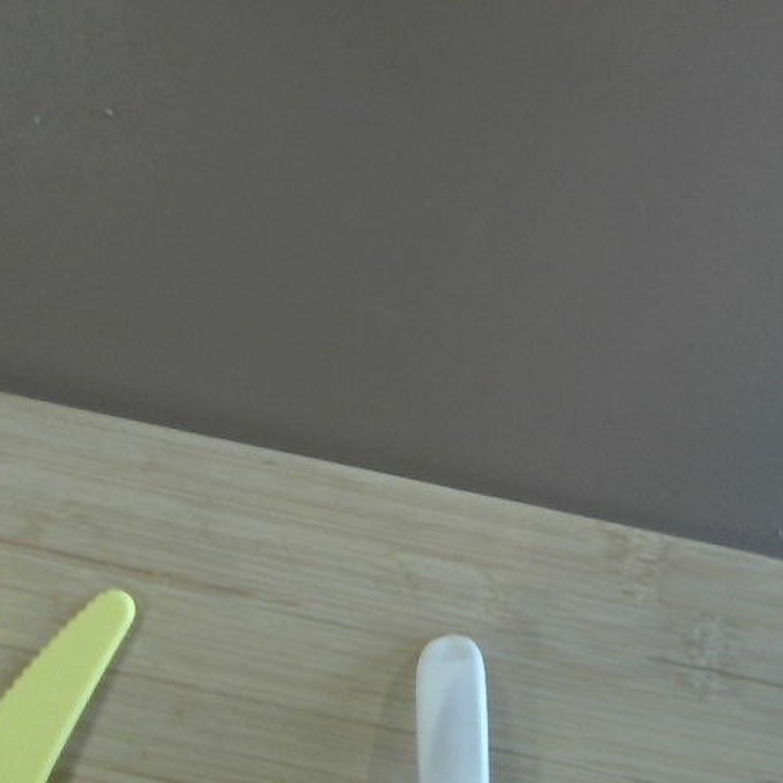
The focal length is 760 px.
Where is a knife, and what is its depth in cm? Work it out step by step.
Pixel: (20, 741)
Opposite edges: (20, 675), (78, 714)
Size in pixels = √((78 − 20)² + (714 − 675)²) = 70 px
Actual size ≈ 1.7 cm
Distance from the camera = focal length × actual size / size in pixels = 760 × 1.7 / 70 = 18.5 cm
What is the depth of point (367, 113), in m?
0.251
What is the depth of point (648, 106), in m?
0.261
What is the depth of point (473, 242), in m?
0.243
